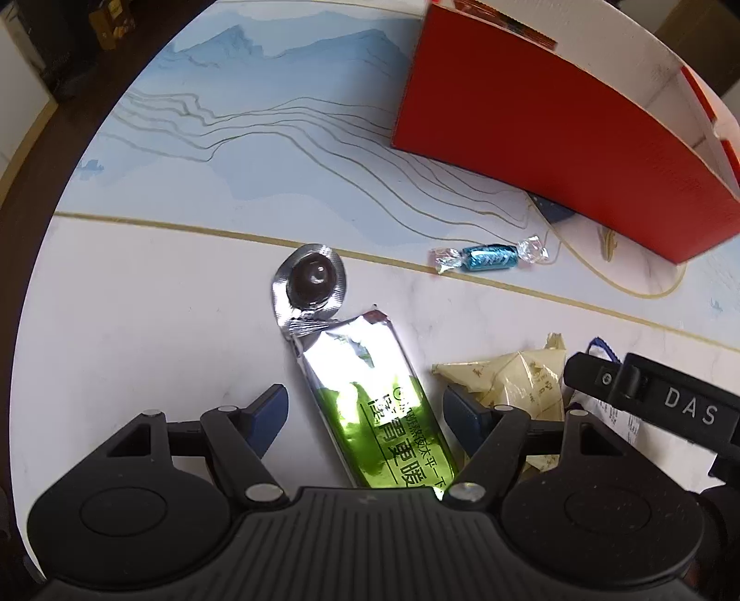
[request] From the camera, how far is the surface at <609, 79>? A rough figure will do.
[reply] about 24 cm
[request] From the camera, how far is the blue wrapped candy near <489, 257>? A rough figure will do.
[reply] about 18 cm
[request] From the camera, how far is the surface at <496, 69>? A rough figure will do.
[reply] about 12 cm
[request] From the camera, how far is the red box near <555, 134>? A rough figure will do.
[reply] about 15 cm
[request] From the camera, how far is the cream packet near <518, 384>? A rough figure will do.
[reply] about 14 cm
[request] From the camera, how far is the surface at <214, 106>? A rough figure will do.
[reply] about 20 cm
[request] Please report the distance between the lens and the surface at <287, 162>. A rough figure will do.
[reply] about 20 cm
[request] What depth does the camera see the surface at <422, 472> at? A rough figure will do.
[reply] about 14 cm
